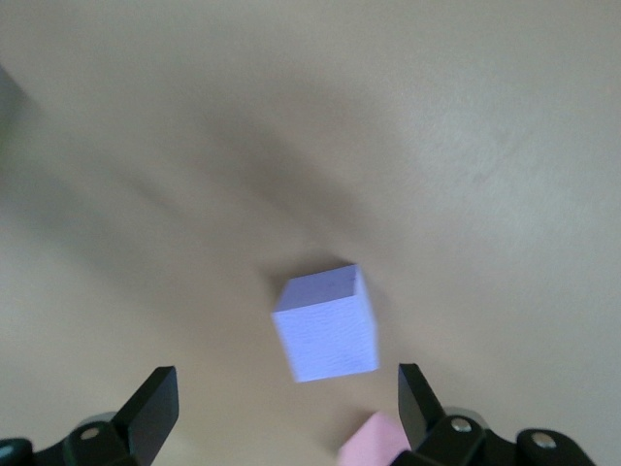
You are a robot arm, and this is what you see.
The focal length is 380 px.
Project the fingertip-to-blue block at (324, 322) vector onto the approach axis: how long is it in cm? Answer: 10.0 cm
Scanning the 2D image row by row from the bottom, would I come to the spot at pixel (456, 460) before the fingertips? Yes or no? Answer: Yes
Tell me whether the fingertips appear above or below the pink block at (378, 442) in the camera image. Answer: Above
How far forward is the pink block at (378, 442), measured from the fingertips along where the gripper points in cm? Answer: 13.8 cm
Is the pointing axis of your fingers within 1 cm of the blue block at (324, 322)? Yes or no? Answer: No
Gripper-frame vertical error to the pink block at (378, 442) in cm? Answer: 13.3 cm down
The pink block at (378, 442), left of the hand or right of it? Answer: Right
